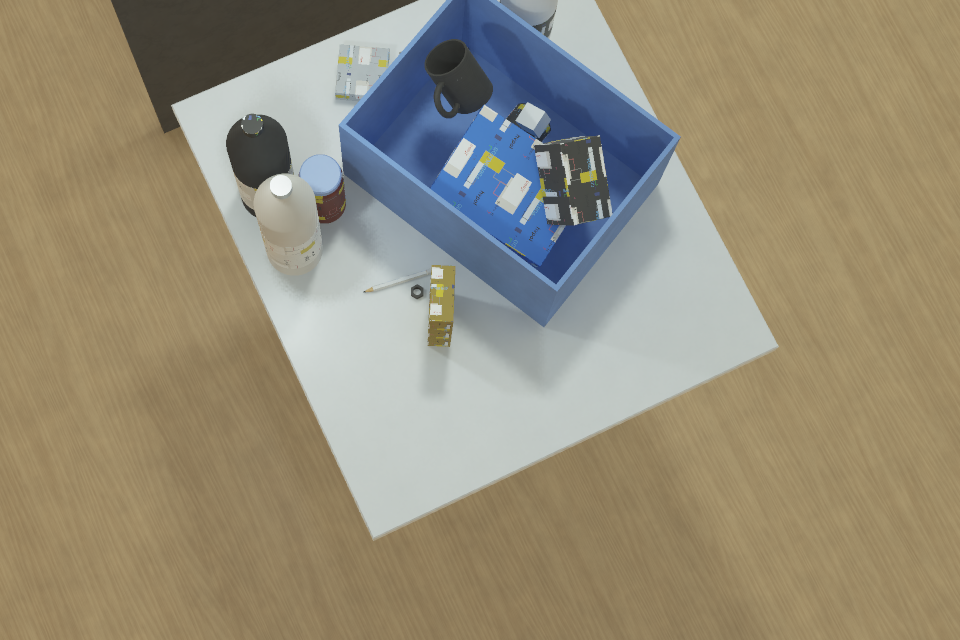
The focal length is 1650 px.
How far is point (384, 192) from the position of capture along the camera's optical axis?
99.61 inches

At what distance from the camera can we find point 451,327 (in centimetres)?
242.1

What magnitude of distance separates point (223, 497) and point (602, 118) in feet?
4.28

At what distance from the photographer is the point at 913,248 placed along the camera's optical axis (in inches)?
141.25

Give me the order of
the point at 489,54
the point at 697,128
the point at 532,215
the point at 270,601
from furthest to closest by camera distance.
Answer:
the point at 697,128
the point at 270,601
the point at 489,54
the point at 532,215

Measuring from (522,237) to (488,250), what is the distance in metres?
0.07

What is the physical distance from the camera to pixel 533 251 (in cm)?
245.2

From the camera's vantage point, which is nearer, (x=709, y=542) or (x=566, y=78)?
(x=566, y=78)

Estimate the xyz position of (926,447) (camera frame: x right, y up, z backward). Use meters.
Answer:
(0.944, -0.270, -3.484)

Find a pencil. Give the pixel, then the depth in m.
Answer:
(399, 280), 2.558 m

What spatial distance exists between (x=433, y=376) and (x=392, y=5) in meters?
1.23

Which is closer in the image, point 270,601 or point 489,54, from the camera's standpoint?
point 489,54

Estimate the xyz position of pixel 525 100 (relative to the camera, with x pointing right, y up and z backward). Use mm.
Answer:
(73, 352, -2645)

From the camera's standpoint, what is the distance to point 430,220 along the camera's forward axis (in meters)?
2.49

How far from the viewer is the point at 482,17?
252.0 centimetres

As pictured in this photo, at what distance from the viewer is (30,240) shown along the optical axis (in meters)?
3.50

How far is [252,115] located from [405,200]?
11.85 inches

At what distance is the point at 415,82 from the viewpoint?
8.465ft
